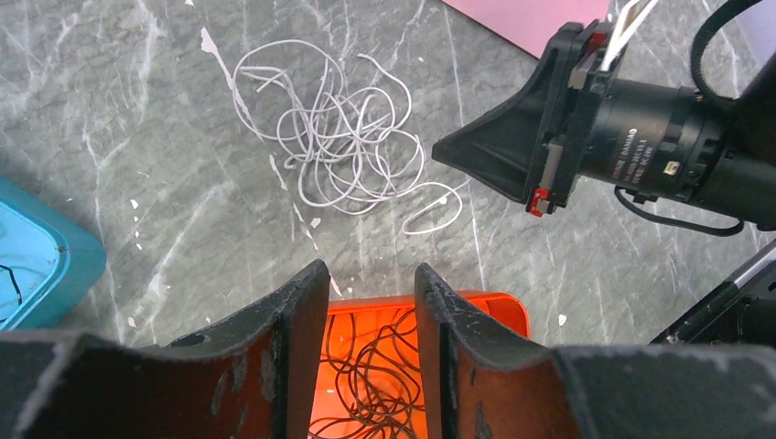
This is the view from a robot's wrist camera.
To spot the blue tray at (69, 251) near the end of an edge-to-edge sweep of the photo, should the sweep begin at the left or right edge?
right
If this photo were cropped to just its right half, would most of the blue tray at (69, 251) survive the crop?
no
